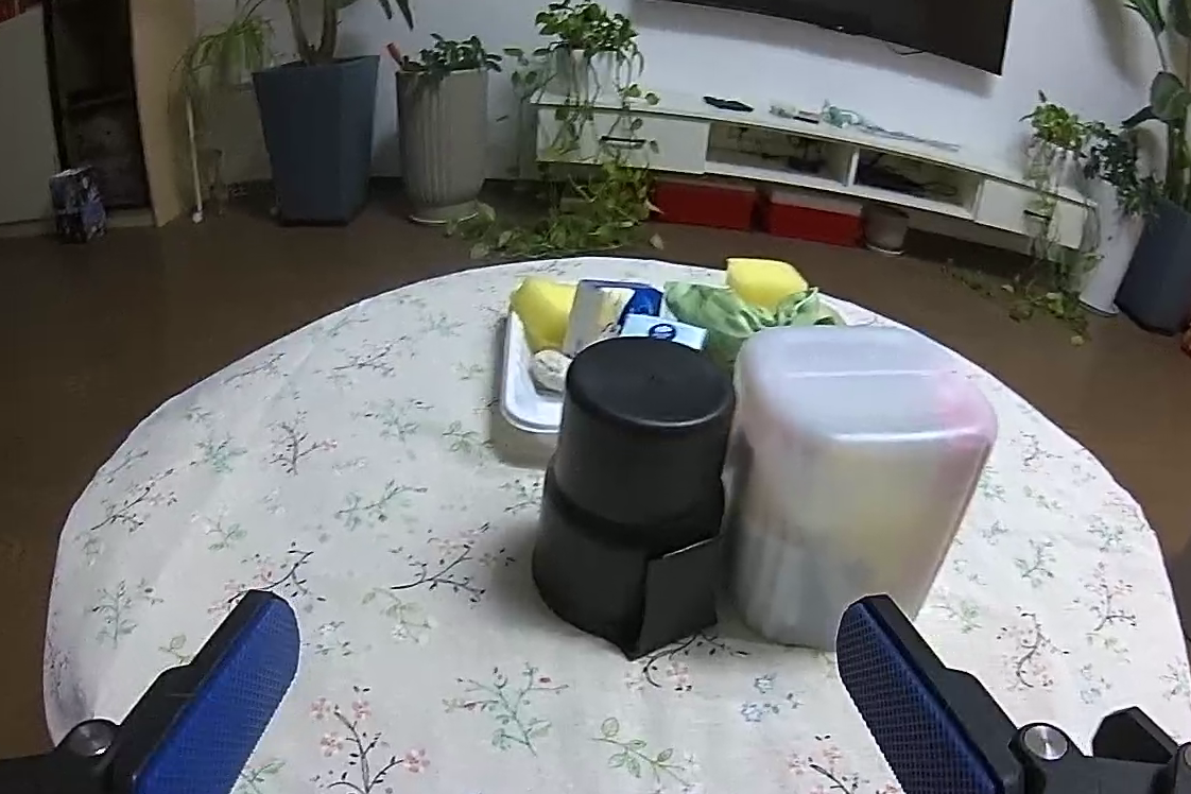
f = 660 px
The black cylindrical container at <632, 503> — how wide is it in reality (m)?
0.075 m
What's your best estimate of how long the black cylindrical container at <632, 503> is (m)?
0.136 m
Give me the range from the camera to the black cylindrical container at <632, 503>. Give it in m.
0.250 m
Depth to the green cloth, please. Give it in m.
0.423 m
